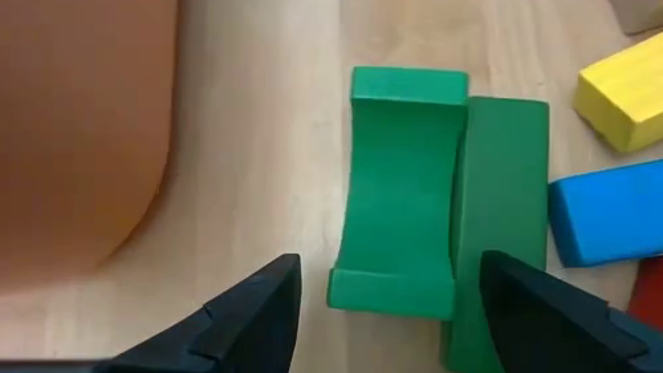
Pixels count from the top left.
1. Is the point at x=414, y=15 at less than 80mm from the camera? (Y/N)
N
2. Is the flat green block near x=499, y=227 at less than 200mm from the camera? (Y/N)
Y
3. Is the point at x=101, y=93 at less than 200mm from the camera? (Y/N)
Y
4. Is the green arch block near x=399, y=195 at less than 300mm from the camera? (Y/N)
Y
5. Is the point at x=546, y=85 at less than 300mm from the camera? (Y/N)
Y
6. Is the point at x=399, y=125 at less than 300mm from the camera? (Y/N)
Y
